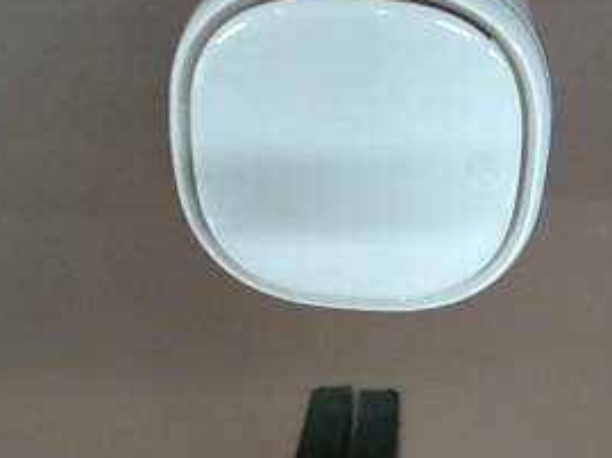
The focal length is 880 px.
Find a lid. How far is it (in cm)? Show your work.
Pixel: (352, 125)
Endpoints: (189, 145), (522, 158)
Apparent size = sqrt((522 - 189)**2 + (158 - 145)**2) = 333 px
True size ~ 11.6 cm
Depth = focal length * true size / apparent size = 880 * 11.6 / 333 = 30.7 cm
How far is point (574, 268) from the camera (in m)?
0.474
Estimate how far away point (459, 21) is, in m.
0.282
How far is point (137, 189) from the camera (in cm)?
47.6
